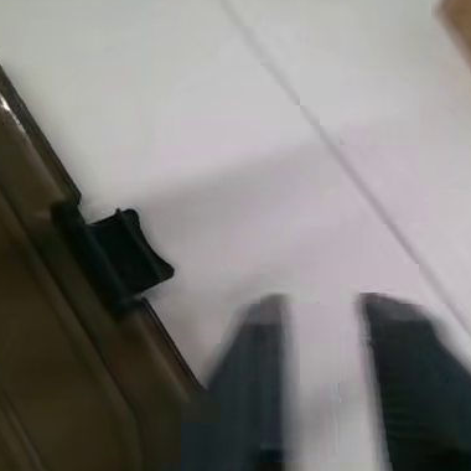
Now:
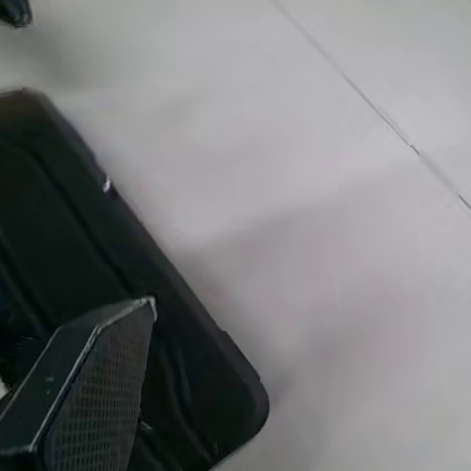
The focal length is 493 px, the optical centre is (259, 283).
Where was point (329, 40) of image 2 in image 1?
out of view
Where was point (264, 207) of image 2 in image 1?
[100, 183]
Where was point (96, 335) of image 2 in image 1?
on the gripper
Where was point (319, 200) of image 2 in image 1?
[180, 177]
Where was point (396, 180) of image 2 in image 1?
[285, 158]
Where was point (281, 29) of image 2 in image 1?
out of view
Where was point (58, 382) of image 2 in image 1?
on the gripper
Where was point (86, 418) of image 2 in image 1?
on the gripper
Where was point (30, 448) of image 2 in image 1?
on the gripper
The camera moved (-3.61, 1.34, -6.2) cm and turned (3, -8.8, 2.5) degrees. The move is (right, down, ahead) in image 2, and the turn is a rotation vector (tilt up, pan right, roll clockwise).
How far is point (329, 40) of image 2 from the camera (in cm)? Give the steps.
Match in image 1: out of view, so can't triangulate
Estimated depth: about 36.0 cm
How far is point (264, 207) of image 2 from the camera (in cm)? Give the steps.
Match in image 1: (100, 183)
Lens distortion: small
Corrected for the turn = (100, 183) rotated by (-3, 8.8, -2.5) degrees = (178, 218)
Shift in x = 178 - 264 = -86 px
Pixels from centre = 178 - 259 = -81 px
Depth = (focal length * move right - pixels from centre * move ahead) / shift = (493 * (-3.61) - (-81) * (-6.2)) / (-86) = (-1779.73 - 502.2) / (-86) = -2281.93 / (-86) = 26.5 cm
